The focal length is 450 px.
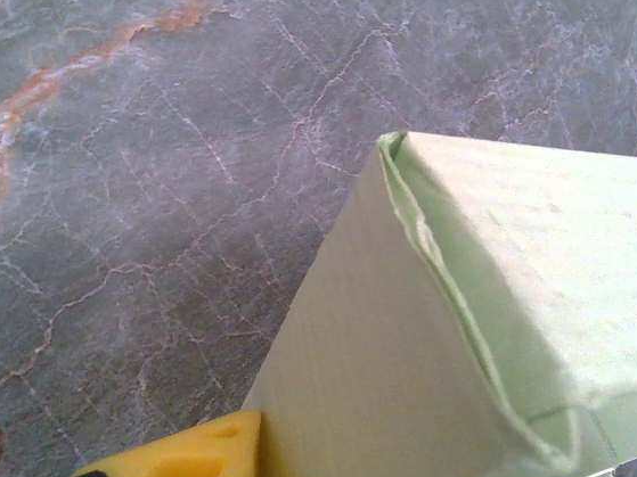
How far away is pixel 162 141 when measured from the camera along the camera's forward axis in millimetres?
118

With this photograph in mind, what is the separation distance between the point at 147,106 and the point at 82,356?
0.065 metres

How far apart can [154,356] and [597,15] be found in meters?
0.267

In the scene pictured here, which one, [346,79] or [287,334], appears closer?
[287,334]

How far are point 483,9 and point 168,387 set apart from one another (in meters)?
0.189

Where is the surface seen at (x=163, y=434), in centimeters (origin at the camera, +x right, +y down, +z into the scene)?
(-4.0, 5.1, 11.2)

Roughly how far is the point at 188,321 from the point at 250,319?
0.058 feet

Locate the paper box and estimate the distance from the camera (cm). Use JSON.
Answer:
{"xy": [535, 262], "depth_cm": 6.3}

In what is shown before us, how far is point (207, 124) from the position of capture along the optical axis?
0.125 m

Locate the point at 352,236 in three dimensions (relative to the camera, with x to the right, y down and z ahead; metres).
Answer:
(0.006, 0.000, 0.074)

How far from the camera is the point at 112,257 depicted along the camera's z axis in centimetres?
10.9

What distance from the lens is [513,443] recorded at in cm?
4.6

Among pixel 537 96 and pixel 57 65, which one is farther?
pixel 537 96

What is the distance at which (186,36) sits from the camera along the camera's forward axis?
0.124 meters

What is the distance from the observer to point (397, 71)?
0.163m

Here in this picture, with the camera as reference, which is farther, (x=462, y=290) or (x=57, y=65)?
(x=57, y=65)

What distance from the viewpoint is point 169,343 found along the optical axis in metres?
0.115

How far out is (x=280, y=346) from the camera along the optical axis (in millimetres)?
88
